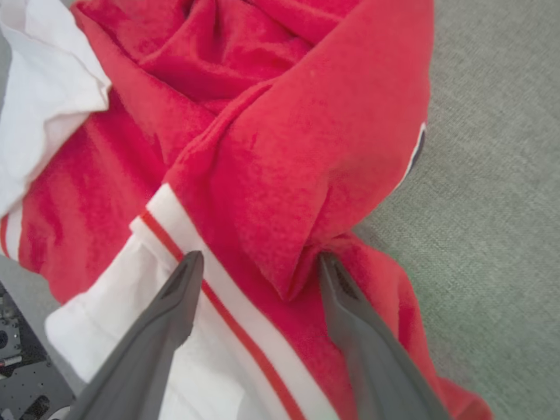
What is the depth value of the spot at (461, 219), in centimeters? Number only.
12.5
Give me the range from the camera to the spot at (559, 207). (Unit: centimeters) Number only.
12.3
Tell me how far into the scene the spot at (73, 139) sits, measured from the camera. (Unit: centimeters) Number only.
13.3
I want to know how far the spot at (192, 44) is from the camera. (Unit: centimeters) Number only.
11.1
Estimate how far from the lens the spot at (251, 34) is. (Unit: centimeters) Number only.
11.7
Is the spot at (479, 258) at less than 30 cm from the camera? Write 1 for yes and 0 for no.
1
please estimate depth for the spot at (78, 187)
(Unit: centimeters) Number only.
13.1
